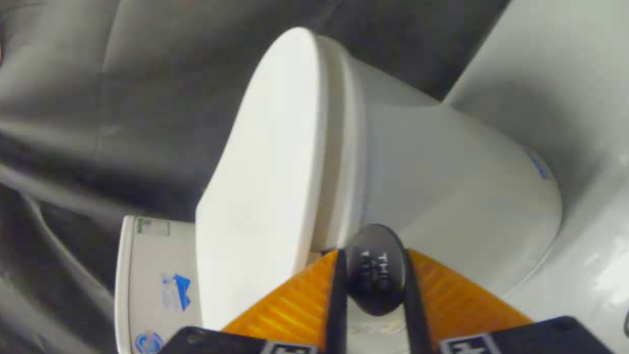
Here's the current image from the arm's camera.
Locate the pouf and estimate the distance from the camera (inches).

No pouf in view, so I can't say.

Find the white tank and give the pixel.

[151, 300]

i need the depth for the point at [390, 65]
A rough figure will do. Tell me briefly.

Estimated at 20 inches.

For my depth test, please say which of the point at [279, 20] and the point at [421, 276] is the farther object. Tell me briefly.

The point at [279, 20] is the more distant one.

